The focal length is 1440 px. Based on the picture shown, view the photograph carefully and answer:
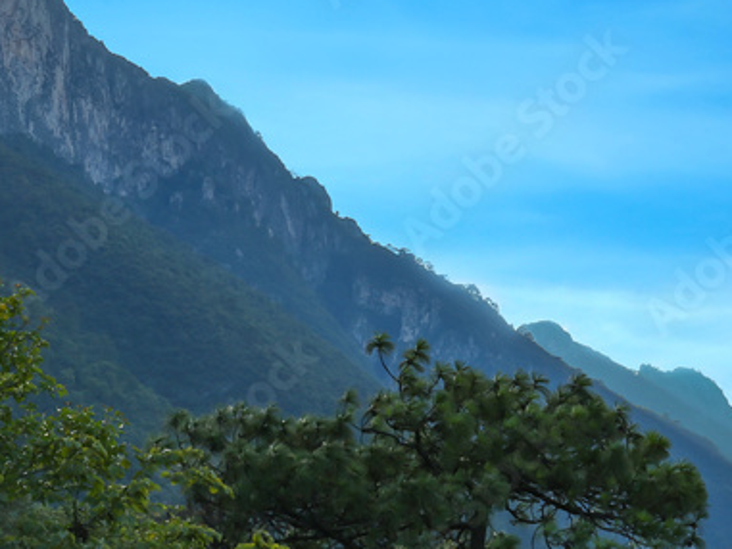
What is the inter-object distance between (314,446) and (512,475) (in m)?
5.27

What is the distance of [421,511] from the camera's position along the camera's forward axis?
36.2 metres

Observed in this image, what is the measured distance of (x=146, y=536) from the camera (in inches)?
623

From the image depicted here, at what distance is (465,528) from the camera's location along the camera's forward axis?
37.2 meters

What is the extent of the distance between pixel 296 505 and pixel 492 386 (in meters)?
6.23

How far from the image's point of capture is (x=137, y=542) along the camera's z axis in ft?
51.5

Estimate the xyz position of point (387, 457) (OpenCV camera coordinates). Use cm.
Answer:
(53, 477, 3796)

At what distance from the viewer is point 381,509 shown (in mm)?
36186

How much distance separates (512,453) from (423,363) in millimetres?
3718

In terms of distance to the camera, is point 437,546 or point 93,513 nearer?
point 93,513

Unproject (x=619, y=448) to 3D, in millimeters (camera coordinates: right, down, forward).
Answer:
(6403, 4388, 37152)

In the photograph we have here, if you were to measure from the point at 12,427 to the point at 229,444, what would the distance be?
2347 cm

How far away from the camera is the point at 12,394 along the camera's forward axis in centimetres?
1648

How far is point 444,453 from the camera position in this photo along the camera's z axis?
38.0 m

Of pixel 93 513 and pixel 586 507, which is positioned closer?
pixel 93 513

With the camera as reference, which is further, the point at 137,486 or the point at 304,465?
the point at 304,465

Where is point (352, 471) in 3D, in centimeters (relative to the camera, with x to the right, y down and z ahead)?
(-36, 504, 3733)

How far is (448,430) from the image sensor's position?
3816cm

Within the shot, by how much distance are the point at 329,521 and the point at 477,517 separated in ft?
12.7

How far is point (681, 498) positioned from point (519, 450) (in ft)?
13.8

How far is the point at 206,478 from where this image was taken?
17186mm
